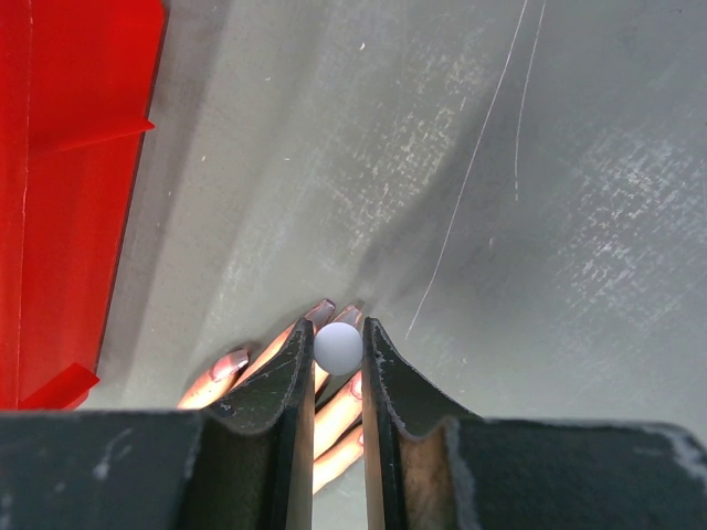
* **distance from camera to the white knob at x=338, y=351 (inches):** 5.2
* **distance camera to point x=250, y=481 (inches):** 1.9
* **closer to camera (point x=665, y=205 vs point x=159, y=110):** point x=665, y=205
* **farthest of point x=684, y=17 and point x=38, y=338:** point x=38, y=338
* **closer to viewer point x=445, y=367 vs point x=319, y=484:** point x=445, y=367
